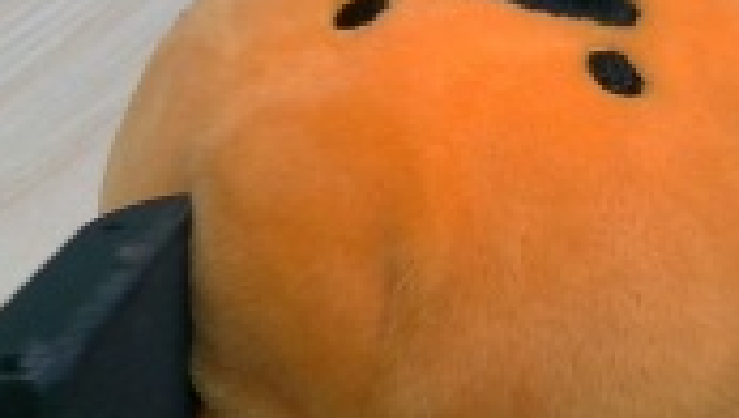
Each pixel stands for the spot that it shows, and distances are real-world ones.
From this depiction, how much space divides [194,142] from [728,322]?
5.0 centimetres

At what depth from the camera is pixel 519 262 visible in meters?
0.075

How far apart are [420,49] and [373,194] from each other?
14 millimetres

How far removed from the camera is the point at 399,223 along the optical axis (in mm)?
77

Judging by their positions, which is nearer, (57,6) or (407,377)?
(407,377)

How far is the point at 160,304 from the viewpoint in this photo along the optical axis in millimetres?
82

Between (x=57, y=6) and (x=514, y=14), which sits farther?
(x=57, y=6)

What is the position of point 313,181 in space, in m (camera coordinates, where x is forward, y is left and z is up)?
(0.080, 0.005, 0.002)

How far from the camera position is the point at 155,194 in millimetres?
94

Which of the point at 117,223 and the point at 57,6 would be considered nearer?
the point at 117,223

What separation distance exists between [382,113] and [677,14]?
0.031 metres

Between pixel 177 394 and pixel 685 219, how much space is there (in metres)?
0.048

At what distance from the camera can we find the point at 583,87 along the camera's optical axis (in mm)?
81

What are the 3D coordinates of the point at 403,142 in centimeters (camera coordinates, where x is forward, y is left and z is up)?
(7.9, -0.3, 0.6)

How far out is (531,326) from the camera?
0.241 ft

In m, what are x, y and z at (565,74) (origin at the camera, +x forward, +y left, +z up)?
(0.081, -0.018, 0.012)

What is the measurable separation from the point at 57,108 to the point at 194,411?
0.162 meters

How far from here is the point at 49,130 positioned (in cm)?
22.9

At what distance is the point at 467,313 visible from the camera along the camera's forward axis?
7.4 centimetres

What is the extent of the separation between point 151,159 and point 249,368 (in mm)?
24

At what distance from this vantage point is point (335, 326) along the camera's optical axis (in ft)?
0.259
